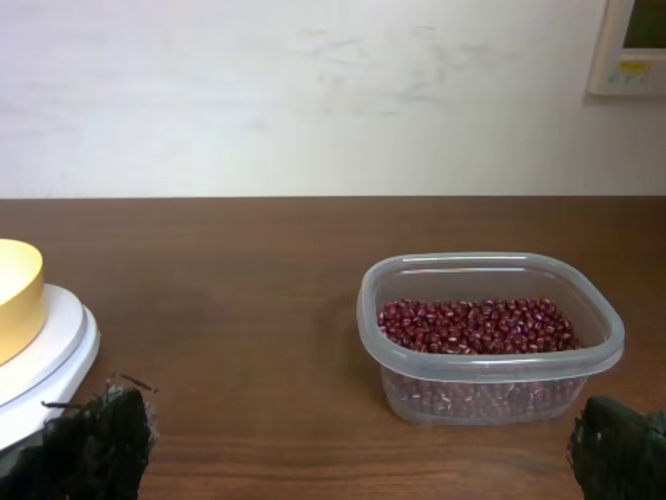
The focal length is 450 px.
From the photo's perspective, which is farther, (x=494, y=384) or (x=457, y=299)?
(x=457, y=299)

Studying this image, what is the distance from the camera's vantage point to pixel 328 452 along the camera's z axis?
0.279 m

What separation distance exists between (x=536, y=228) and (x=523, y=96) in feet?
0.560

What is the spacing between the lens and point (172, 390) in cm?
32.7

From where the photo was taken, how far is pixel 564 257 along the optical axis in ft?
1.551

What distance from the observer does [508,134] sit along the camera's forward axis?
58.2 cm

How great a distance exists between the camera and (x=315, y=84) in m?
0.556

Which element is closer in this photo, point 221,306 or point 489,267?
point 489,267

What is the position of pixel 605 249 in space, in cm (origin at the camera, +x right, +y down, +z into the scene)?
(31.1, -0.1, 48.9)

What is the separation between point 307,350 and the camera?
359mm

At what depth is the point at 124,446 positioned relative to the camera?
90 millimetres

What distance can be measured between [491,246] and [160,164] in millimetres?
435

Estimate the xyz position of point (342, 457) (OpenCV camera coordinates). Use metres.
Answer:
(0.006, 0.127, 0.275)

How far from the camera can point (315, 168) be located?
61.1 centimetres

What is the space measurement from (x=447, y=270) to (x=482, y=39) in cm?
34.2

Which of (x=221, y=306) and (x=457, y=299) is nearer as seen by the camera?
(x=457, y=299)

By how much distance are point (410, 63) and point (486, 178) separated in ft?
0.620
